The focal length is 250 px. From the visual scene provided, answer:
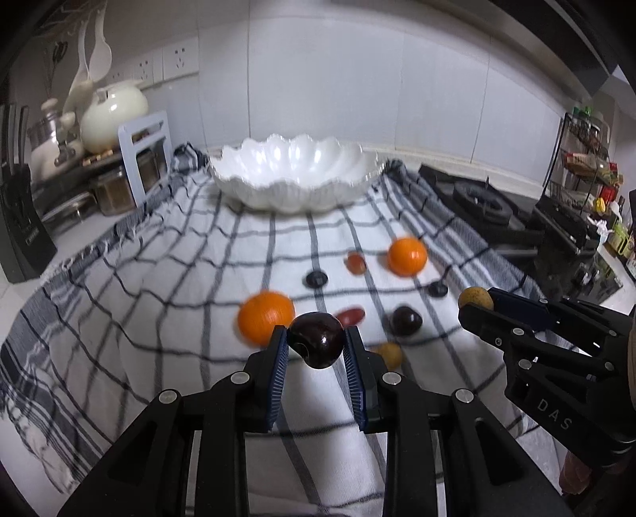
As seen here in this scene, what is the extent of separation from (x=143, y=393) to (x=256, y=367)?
146 millimetres

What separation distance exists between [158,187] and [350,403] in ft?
1.50

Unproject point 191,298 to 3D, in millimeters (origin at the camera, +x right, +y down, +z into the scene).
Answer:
(-124, 28, 223)

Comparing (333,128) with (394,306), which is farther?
(333,128)

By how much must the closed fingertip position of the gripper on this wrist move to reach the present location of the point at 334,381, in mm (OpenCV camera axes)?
(15, 49, 40)

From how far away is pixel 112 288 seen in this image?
0.22 metres

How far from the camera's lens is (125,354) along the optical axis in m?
0.16

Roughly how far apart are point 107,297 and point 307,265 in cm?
24.5

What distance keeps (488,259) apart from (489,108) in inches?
20.83

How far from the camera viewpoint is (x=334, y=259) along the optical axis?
0.27 m

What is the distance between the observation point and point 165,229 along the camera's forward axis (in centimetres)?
30.8

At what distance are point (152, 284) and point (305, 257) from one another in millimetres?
178

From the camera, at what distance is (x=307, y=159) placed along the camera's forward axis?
1.542 feet

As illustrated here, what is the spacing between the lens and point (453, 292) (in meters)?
0.23

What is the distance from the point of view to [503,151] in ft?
1.68

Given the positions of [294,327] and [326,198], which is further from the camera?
[326,198]

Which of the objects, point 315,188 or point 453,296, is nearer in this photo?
point 453,296

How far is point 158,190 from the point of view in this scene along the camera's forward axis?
0.36 metres

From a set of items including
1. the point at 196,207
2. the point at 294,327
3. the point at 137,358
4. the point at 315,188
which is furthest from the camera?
the point at 196,207

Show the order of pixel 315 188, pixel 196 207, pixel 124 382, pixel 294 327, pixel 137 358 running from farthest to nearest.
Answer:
1. pixel 196 207
2. pixel 315 188
3. pixel 137 358
4. pixel 124 382
5. pixel 294 327

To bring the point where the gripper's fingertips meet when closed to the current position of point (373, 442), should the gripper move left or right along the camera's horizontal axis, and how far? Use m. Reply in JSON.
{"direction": "right", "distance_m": 0.039}

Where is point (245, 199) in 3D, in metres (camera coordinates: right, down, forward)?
(-0.091, -0.092, 0.303)

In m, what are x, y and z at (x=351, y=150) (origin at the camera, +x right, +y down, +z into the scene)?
(0.072, -0.235, 0.436)

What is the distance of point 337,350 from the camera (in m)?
0.11

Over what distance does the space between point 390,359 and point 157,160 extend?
21.59 inches

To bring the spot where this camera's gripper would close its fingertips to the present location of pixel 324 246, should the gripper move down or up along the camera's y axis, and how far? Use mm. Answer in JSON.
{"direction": "up", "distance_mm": 62}

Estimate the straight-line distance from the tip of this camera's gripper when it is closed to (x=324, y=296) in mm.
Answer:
103
